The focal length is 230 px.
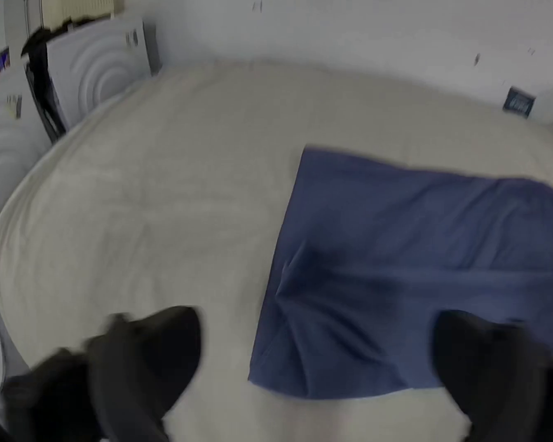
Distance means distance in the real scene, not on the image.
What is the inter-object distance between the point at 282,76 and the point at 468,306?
0.772 metres

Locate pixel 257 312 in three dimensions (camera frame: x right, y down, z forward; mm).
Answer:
(-21, 89, 220)

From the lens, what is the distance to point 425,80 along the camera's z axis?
739mm

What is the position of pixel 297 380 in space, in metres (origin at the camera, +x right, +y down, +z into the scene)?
(0.012, 0.139, 0.175)

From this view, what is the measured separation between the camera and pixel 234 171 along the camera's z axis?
351 mm

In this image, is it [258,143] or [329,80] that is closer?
[258,143]

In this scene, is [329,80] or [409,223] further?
[329,80]

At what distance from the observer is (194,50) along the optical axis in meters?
0.969

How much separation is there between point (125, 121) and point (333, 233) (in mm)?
597

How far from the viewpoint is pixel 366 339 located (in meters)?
0.193

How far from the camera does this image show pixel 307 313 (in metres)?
0.213

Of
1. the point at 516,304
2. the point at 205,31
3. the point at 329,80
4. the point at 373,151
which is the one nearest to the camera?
the point at 516,304

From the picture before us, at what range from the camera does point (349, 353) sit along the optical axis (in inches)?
7.30

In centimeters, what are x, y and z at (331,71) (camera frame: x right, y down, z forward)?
(18.2, -54.6, 71.9)

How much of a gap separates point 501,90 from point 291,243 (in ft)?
3.926

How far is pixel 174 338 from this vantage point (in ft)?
0.260

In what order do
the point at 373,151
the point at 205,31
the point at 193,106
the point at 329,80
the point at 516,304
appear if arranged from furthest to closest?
the point at 205,31, the point at 329,80, the point at 193,106, the point at 373,151, the point at 516,304

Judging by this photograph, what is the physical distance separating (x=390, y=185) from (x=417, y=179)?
0.053 m

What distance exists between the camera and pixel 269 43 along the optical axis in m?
0.851

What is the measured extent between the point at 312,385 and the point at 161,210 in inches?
10.99

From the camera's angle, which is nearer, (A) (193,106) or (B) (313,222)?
(B) (313,222)

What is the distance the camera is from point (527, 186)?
0.267 metres

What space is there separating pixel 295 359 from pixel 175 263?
0.165m
